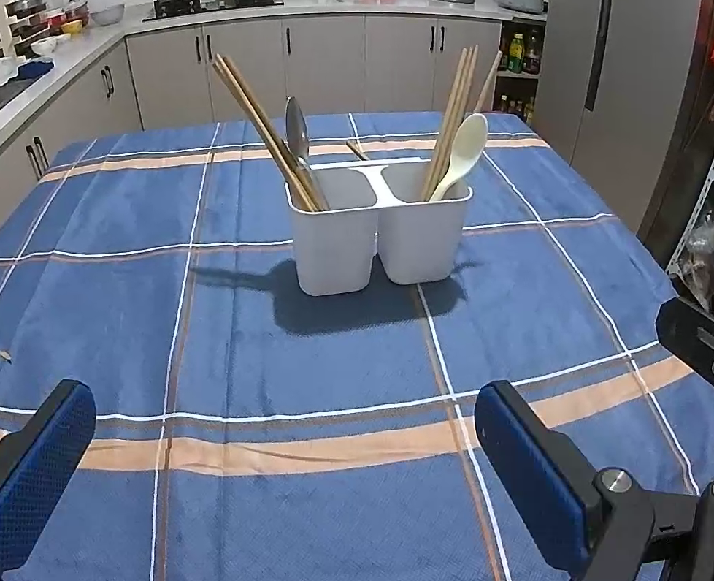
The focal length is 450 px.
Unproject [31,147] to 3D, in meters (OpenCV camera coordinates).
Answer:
(-0.896, -0.389, 0.962)

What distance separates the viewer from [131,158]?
58.8 cm

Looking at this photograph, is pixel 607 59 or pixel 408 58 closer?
pixel 607 59

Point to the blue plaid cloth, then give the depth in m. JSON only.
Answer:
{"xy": [253, 351], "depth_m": 0.355}

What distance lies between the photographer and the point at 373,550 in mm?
247

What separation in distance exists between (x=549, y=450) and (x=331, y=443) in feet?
0.778

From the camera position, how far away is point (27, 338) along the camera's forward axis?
1.094 ft

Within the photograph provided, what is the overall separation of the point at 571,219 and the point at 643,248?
10.6cm

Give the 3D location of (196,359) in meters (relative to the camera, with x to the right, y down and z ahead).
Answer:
(-0.128, 0.057, 0.345)

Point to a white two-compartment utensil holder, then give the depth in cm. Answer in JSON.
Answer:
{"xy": [381, 234], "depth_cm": 38.2}

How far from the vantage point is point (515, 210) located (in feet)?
1.729

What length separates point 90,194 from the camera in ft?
1.686

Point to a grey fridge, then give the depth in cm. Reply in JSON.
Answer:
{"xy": [633, 44], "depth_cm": 123.2}

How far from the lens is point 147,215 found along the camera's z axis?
48.3 centimetres

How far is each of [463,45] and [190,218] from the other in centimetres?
217.0

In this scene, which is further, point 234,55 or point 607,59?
point 234,55

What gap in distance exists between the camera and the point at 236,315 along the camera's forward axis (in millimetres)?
382

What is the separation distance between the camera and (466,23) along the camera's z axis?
2.023m

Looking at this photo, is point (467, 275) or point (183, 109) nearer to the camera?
point (467, 275)

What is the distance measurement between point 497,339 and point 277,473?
0.214 meters

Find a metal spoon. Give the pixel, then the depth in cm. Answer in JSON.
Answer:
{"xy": [298, 139], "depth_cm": 36.8}

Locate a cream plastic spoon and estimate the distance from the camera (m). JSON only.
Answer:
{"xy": [465, 147], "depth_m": 0.378}
